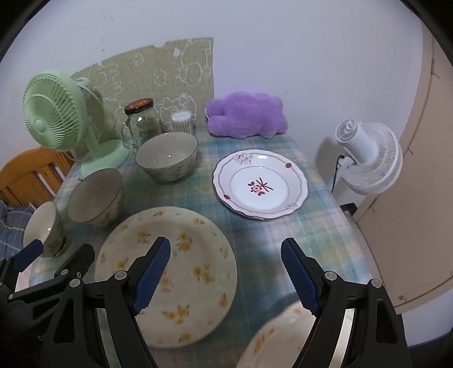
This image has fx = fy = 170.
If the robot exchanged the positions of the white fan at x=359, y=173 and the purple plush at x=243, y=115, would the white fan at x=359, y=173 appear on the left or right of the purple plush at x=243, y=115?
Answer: left
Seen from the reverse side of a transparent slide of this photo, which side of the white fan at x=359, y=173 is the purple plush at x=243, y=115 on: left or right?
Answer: right
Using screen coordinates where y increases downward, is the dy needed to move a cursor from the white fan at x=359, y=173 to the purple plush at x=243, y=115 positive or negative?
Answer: negative
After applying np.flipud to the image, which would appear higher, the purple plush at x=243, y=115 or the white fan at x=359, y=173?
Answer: the white fan
